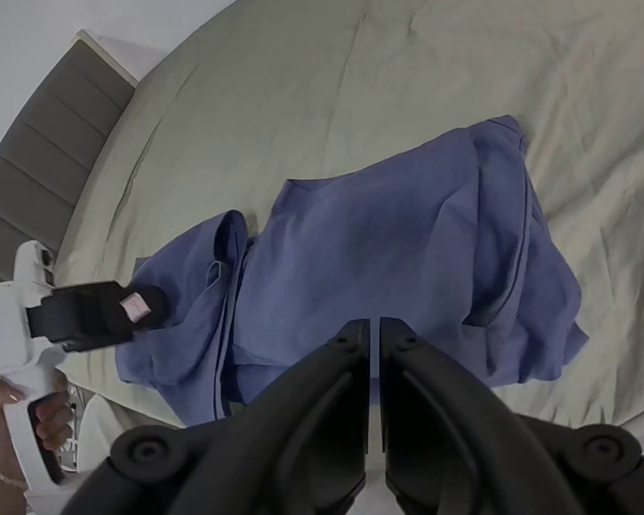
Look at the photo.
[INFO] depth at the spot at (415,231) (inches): 7.8
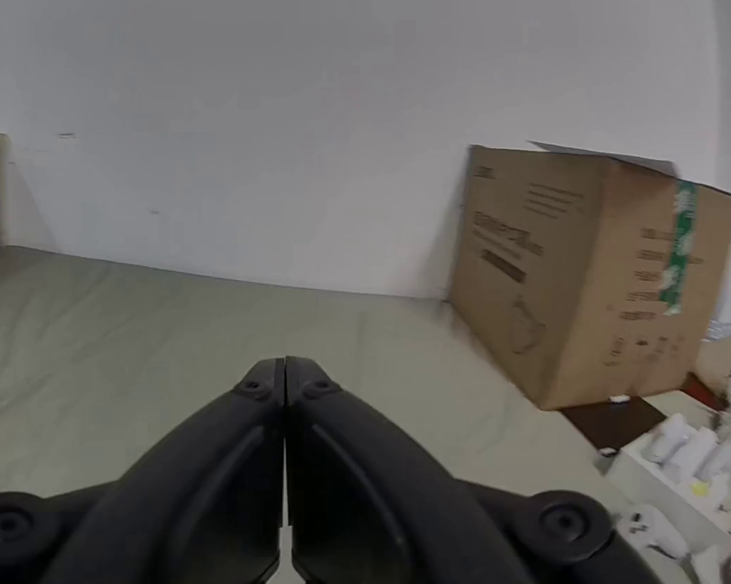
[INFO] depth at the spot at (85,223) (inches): 39.9
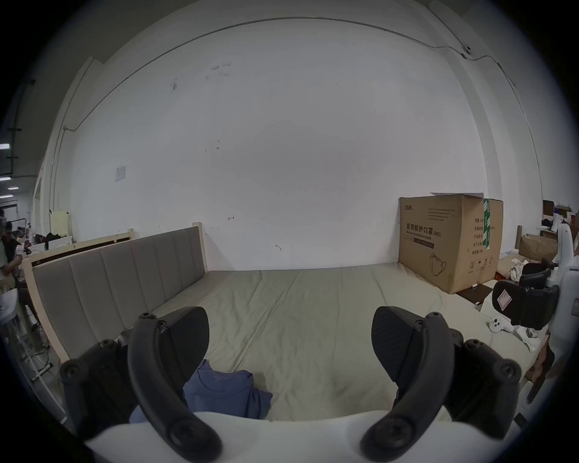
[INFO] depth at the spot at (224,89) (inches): 41.4
